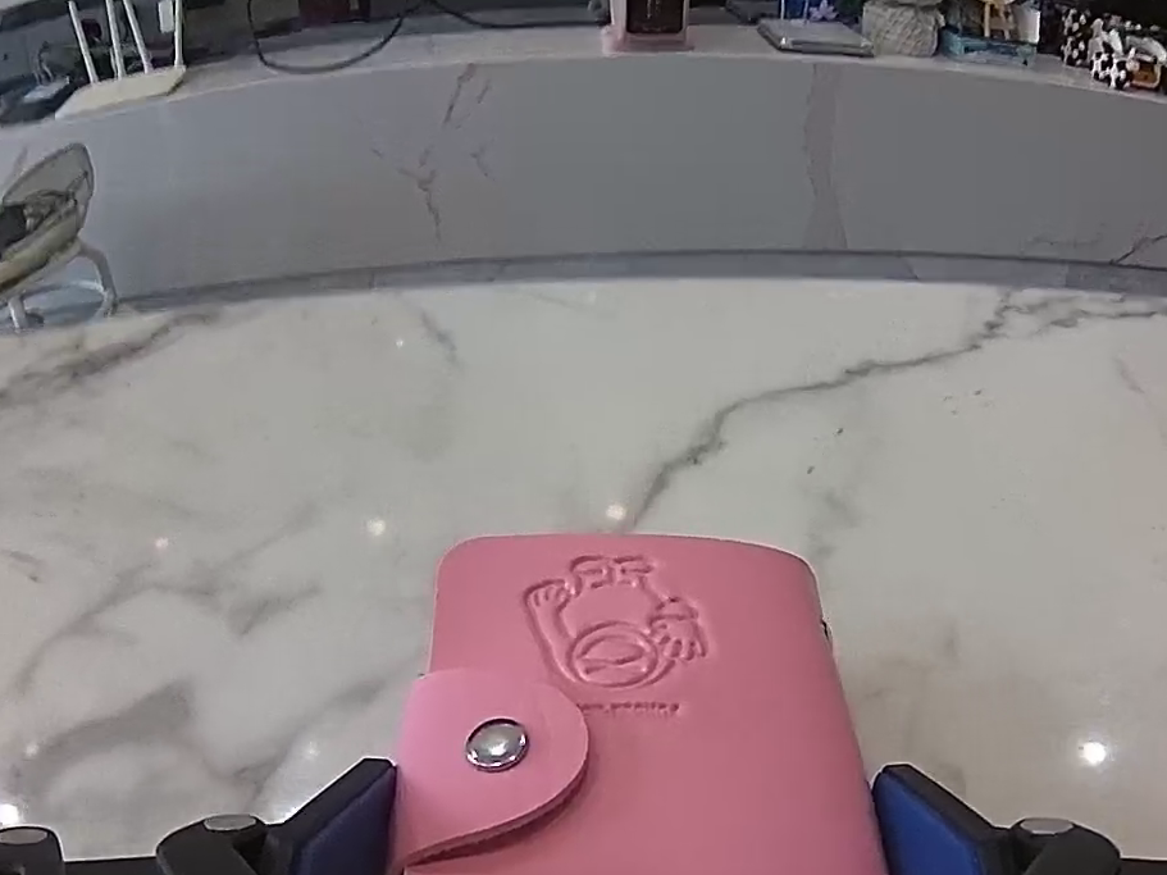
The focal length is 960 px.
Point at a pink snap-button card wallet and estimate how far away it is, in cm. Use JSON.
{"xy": [638, 759], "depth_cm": 13.8}
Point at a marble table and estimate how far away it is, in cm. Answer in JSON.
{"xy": [255, 492], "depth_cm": 26.1}
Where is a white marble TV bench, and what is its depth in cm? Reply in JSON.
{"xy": [638, 131], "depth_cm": 125.1}
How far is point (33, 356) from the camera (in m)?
0.334
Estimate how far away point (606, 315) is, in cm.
34.2
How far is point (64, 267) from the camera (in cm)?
113.1
